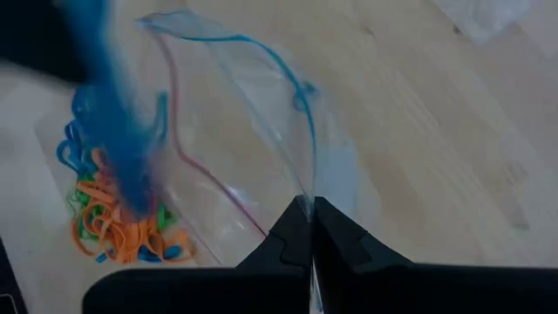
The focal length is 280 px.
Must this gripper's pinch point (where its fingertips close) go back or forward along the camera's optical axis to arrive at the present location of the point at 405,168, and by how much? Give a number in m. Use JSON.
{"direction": "forward", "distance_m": 0.119}

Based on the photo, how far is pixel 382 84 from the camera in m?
0.235

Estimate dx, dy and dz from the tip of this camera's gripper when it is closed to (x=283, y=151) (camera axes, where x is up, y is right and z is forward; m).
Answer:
(0.025, -0.009, 0.145)

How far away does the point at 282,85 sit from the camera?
261 mm

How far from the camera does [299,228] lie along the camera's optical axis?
7.4 cm

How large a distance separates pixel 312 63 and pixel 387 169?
113 mm

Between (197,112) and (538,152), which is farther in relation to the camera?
(197,112)

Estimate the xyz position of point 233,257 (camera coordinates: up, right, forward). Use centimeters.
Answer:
(-9.4, -4.6, 26.8)

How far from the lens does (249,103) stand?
0.885 ft

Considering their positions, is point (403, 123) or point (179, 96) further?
point (179, 96)

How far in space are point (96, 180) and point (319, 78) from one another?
0.238 m

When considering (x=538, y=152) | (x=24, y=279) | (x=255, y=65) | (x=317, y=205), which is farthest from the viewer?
(x=24, y=279)

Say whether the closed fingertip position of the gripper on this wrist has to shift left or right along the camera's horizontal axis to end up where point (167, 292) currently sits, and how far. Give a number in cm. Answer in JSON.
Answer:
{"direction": "left", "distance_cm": 2.5}

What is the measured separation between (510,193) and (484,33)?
0.400 feet

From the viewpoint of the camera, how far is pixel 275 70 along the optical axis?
264 millimetres

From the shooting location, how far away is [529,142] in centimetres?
20.4

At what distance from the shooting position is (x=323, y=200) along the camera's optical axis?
0.098m

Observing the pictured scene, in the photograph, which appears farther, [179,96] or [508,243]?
[179,96]

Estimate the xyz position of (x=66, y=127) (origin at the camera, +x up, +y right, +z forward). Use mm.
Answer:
(35, -248, 323)

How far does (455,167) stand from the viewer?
0.217 meters

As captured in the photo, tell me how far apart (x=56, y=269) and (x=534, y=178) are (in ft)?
1.591

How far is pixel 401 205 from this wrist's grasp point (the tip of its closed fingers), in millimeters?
147

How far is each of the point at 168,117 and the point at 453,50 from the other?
0.268 m

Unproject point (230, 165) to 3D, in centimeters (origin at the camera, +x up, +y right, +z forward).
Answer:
(-0.7, -4.9, 27.3)

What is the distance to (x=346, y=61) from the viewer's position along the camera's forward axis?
0.245 metres

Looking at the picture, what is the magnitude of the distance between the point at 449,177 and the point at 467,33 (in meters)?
0.113

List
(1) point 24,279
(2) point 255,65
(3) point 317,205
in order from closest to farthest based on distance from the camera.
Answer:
(3) point 317,205 → (2) point 255,65 → (1) point 24,279
